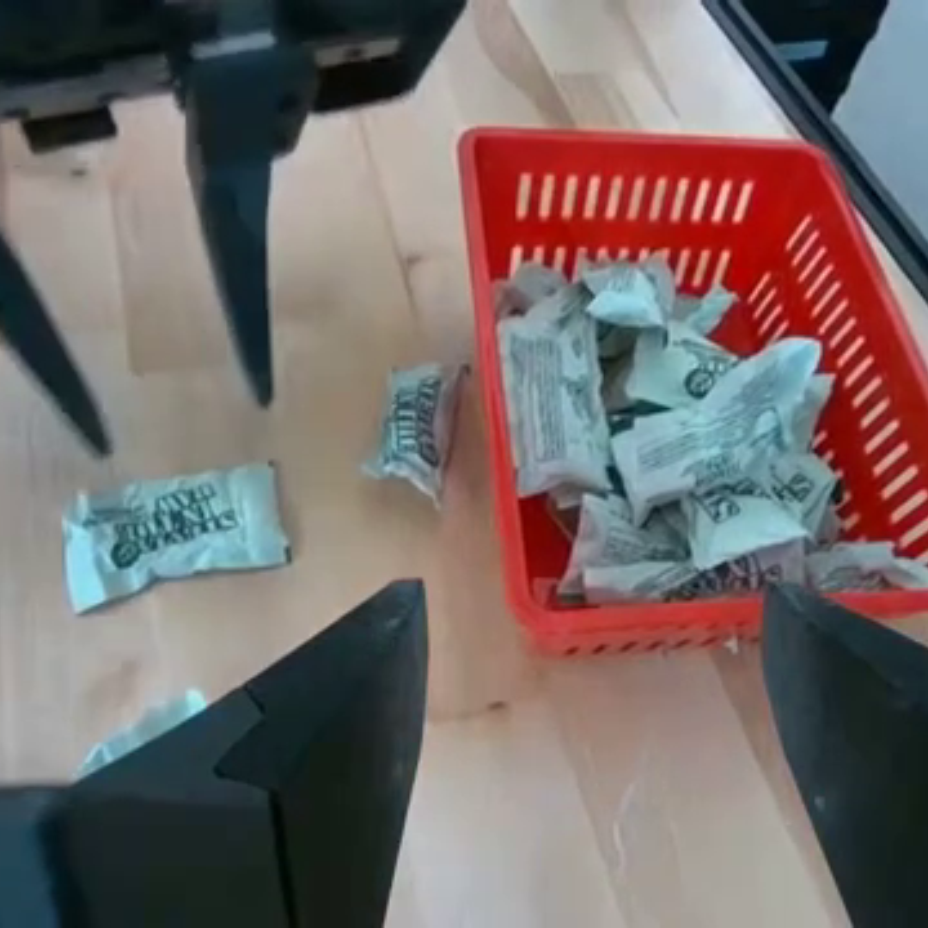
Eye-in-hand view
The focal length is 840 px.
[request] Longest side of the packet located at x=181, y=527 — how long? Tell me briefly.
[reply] Estimated 53 millimetres.
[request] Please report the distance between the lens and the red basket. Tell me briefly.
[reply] 252 millimetres, roughly.
